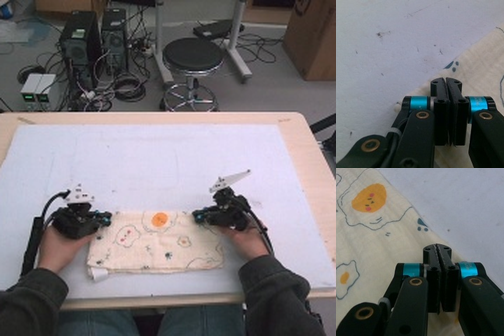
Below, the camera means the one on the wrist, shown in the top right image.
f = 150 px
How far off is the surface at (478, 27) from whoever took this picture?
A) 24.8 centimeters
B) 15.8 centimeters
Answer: B
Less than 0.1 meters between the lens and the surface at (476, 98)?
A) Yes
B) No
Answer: A
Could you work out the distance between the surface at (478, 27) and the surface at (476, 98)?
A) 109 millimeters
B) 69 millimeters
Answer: A
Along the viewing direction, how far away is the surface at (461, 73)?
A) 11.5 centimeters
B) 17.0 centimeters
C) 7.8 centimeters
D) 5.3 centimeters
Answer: A
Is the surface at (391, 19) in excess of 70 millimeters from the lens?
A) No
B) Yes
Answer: B
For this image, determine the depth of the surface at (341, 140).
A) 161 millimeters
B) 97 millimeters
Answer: B
